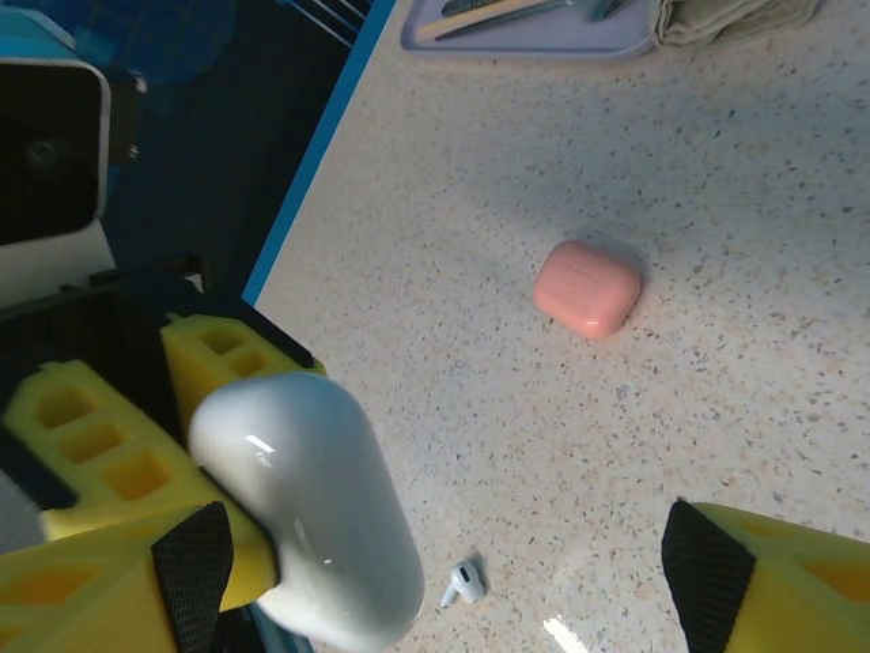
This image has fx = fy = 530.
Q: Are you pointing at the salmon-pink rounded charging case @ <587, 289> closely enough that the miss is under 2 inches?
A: no
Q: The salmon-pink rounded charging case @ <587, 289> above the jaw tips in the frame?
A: yes
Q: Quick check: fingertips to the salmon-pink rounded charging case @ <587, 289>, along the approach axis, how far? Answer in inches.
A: 7.6 inches
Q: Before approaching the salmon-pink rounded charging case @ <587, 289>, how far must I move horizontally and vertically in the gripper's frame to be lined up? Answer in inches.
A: 3.0 inches right, 1.3 inches down
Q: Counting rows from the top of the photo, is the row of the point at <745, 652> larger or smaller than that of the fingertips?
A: larger
